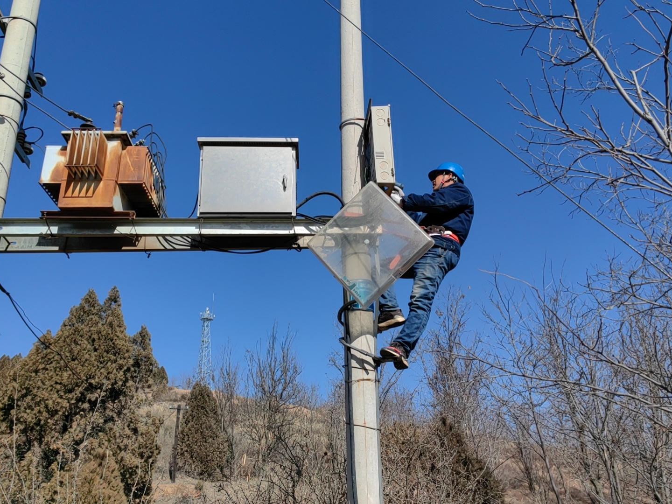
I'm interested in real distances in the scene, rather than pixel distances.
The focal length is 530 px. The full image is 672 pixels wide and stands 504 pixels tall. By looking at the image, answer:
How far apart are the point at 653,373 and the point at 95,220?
4247mm

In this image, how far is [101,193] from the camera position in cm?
419

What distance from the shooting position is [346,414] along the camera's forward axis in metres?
3.12

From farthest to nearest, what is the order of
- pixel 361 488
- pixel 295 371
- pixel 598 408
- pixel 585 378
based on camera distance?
pixel 295 371 > pixel 598 408 > pixel 585 378 > pixel 361 488

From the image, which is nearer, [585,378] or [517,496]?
[585,378]

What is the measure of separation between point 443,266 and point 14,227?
11.2ft

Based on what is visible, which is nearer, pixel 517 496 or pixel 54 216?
pixel 54 216

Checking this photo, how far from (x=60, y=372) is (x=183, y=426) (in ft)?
26.5

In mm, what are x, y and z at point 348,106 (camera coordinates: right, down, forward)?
(87, -1023, 3737)

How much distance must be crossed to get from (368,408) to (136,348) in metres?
13.0

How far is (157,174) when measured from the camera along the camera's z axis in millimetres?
4808

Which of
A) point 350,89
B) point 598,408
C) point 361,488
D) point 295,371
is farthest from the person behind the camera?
point 295,371

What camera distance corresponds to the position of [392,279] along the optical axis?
2.87m

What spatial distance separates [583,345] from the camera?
3.56 meters

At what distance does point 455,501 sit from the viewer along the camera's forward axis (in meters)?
9.26

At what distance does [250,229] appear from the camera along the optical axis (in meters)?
4.25

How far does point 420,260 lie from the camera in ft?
12.9

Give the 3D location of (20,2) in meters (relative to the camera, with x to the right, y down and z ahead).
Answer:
(-2.89, -2.29, 4.85)

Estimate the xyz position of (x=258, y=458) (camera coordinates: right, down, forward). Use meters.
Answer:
(-1.91, 5.11, 13.14)

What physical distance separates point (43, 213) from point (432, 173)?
10.7 ft

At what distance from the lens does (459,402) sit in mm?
15543

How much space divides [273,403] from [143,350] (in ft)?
14.2

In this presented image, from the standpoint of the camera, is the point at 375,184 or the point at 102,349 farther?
the point at 102,349
